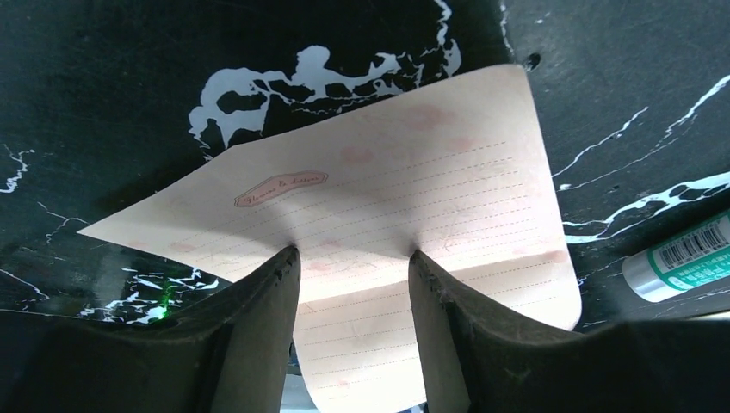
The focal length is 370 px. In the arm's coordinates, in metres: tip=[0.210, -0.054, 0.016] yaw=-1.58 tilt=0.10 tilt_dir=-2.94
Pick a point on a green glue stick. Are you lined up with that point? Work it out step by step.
Green glue stick: pixel (685, 262)
Where the gripper would land: (352, 254)
Offset right in the picture ~ 0.120 m
Offset up in the picture ~ 0.015 m (measured in the arm's xy plane; from this camera angle, the point appears below the landing spot)
Picture right, in the arm's axes = (cos(yaw), sin(yaw)) = (cos(-1.58), sin(-1.58)) = (-0.009, -1.000)
Picture up, in the arm's axes = (-sin(yaw), cos(yaw)) = (1.000, -0.009)
Move = offset right * picture right + offset up * picture up = 0.120 * (-0.009, -1.000) + 0.015 * (1.000, -0.009) = (0.014, -0.120) m
Target = tip + move = (0.210, -0.054) + (0.014, -0.120) = (0.224, -0.174) m
Length of the move = sqrt(0.014**2 + (-0.120)**2) = 0.121 m
Lined up (within 0.02 m)? 0.121 >= 0.02, so no
